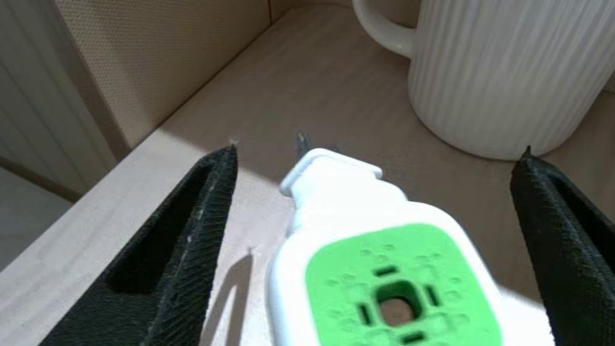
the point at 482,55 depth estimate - 18 cm
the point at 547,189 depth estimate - 9 cm
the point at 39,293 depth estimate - 17 cm
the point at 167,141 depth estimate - 22 cm
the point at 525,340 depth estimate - 16 cm
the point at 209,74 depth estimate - 25 cm
